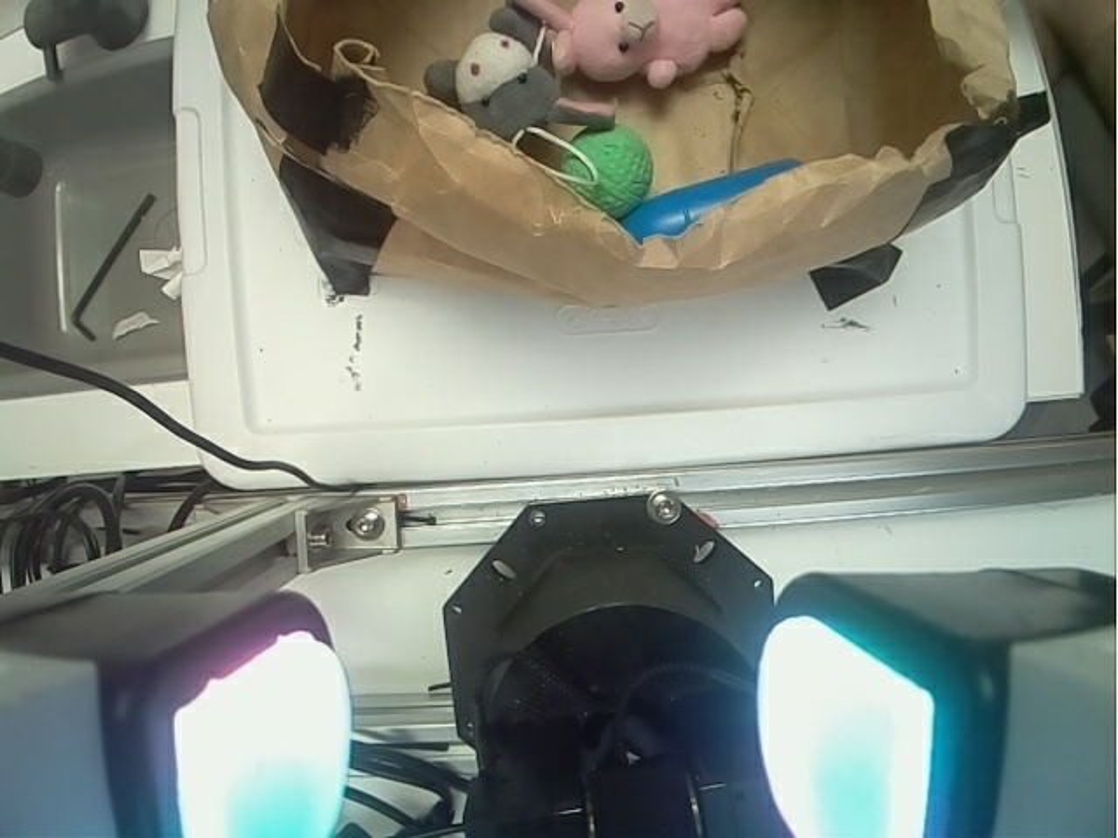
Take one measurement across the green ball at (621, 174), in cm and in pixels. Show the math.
True span: about 3.9 cm
Endpoints: (577, 137), (646, 196)
Span in pixels = sqrt((646 - 577)^2 + (196 - 137)^2) = 91 px
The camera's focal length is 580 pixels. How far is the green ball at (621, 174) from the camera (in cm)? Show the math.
Distance = focal length * true span / span in pixels = 580 * 3.9 / 91 = 24.9 cm
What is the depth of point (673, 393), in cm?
28.8
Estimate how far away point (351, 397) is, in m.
0.306
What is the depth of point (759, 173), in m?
0.249
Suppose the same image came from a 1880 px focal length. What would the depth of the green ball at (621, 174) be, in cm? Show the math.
Distance = focal length * true span / span in pixels = 1880 * 3.9 / 91 = 80.6 cm
